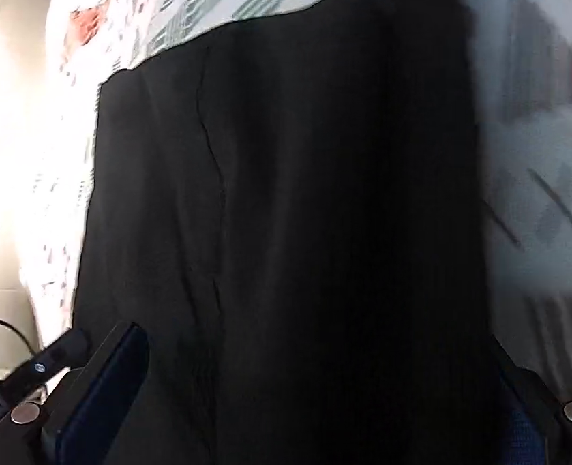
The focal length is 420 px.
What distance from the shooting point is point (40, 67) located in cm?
117.2

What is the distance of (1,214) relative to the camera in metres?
1.04

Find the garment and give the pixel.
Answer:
[291,195]

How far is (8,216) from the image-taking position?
1.05 m

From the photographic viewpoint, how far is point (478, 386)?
92 millimetres

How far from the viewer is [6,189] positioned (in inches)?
41.68

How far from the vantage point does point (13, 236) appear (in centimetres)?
104.7

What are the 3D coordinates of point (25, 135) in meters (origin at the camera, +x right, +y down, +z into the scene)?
(-0.816, -0.286, 1.115)

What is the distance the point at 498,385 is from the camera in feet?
0.29

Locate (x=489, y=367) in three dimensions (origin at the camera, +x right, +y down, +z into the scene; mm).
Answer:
(50, 34, 92)

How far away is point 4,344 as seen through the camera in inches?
38.51
